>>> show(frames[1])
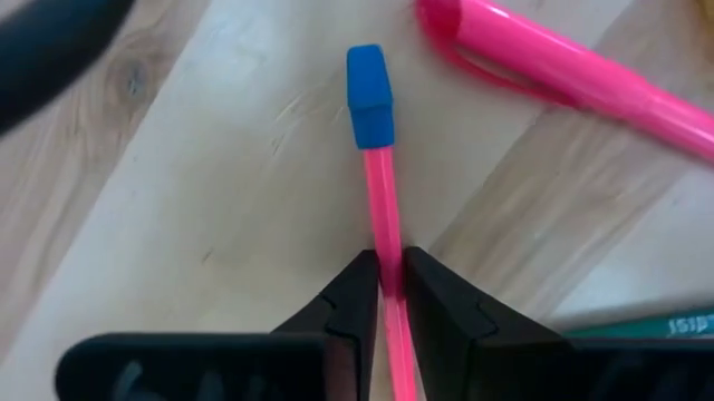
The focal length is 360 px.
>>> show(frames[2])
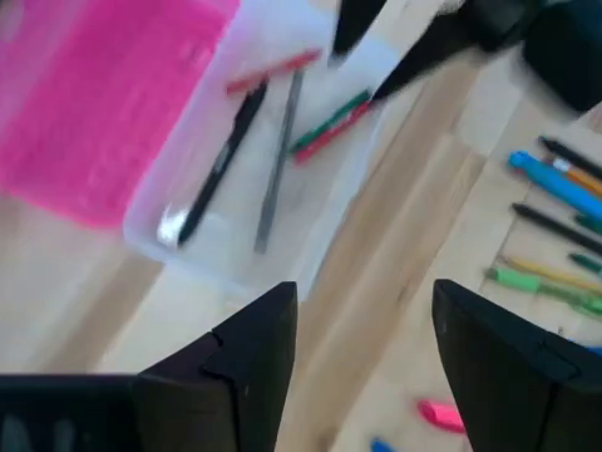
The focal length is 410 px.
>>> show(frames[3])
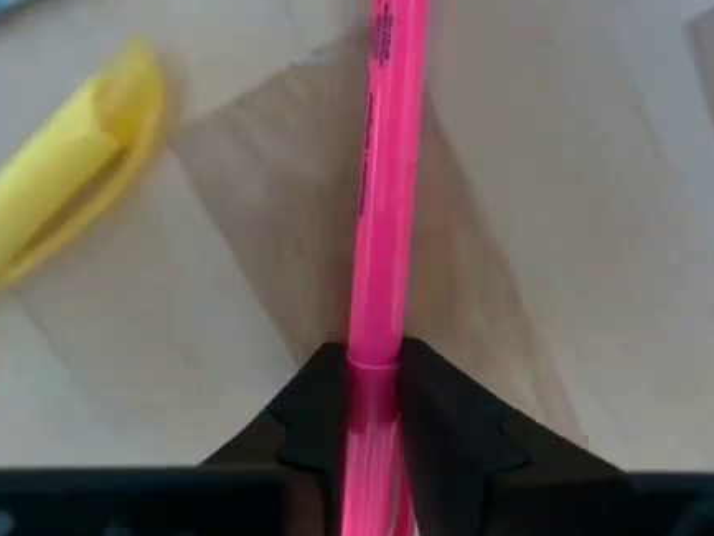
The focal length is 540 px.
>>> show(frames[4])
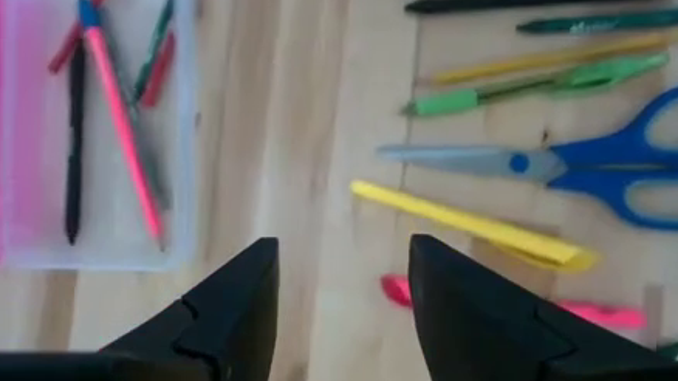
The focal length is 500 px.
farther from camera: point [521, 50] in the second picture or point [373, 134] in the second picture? Probably point [373, 134] in the second picture.
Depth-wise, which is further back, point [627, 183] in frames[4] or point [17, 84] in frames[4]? point [17, 84] in frames[4]
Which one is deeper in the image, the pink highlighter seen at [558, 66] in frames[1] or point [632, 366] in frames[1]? The pink highlighter seen at [558, 66] in frames[1], it's more distant.
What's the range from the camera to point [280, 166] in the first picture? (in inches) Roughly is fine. Maybe 4 inches.
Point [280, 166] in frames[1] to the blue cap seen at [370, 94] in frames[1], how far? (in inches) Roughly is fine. approx 1 inch
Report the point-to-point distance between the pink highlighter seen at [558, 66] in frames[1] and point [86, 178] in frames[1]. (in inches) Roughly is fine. 5 inches
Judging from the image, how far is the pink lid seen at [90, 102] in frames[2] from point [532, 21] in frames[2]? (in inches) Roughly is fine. That's roughly 12 inches.
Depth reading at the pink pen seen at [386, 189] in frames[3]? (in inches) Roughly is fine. That's 3 inches.
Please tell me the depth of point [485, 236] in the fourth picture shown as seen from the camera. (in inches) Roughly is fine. 11 inches.
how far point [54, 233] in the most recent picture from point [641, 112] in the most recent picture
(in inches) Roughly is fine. About 15 inches apart.
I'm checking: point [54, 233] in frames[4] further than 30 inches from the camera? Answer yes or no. no
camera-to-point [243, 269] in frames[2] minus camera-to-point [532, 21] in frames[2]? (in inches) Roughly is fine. It's 6 inches farther away.
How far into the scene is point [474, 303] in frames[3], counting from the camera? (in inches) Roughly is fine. Around 4 inches.
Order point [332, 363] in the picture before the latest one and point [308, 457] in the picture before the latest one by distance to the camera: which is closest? Point [308, 457] in the picture before the latest one is the nearer one.
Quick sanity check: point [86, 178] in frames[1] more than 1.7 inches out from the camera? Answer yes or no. yes
